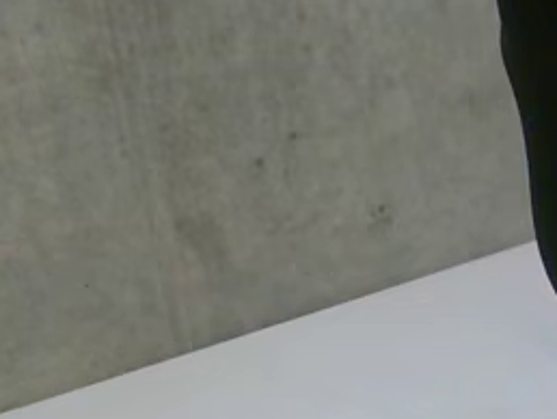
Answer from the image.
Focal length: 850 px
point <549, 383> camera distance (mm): 608
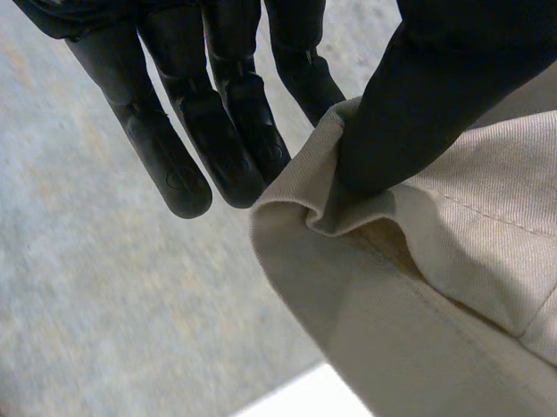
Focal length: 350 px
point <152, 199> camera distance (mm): 506
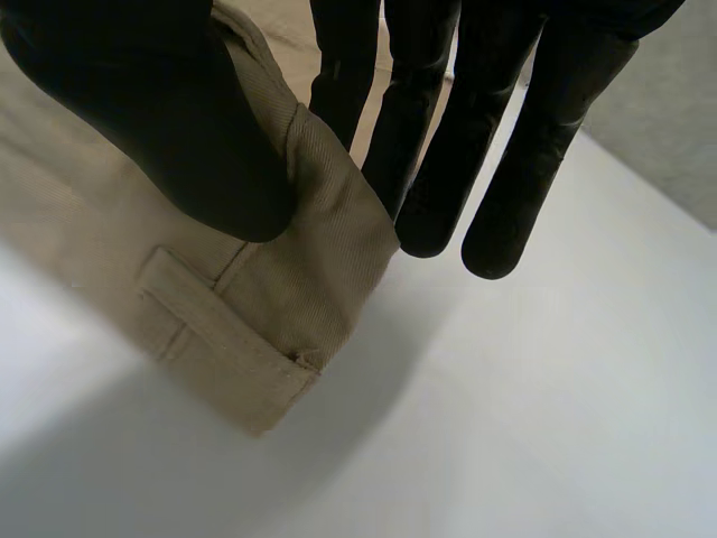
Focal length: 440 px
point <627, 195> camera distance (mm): 499
